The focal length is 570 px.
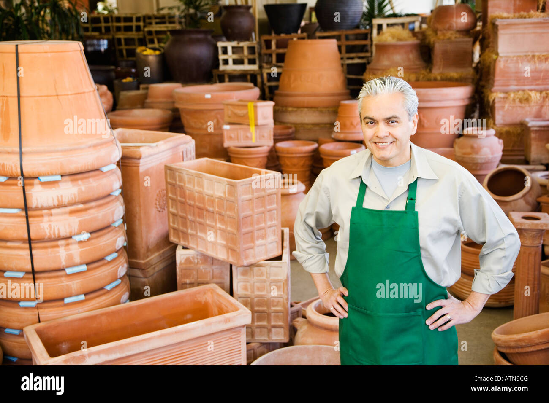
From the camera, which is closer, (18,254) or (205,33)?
(18,254)

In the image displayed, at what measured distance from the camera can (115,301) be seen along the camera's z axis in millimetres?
3053

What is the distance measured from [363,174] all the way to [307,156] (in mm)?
3466

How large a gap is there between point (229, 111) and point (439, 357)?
11.3 ft

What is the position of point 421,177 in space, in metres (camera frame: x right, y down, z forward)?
(0.50, -0.08, 1.93)

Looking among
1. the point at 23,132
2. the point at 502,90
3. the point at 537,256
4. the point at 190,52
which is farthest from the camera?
the point at 190,52

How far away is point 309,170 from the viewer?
559 centimetres

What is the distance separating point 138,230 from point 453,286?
2291 millimetres

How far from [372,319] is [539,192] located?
9.13 feet

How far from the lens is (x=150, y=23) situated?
9.49m

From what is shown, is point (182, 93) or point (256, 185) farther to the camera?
point (182, 93)

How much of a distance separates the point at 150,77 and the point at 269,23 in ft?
6.65

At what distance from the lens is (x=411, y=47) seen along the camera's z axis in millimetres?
6168

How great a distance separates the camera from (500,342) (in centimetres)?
288

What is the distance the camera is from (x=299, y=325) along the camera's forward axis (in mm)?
3234

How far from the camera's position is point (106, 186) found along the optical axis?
291cm

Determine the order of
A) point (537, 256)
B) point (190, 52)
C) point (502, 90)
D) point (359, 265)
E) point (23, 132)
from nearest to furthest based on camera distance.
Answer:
1. point (359, 265)
2. point (23, 132)
3. point (537, 256)
4. point (502, 90)
5. point (190, 52)

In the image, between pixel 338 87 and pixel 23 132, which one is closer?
pixel 23 132

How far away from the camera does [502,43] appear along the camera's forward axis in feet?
17.4

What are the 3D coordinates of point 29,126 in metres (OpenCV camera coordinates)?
(-1.14, -0.35, 2.66)

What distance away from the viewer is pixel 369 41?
7.01 metres

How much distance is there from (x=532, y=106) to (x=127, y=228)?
3.85m

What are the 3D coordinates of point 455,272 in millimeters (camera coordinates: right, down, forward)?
(642, 251, 2033)
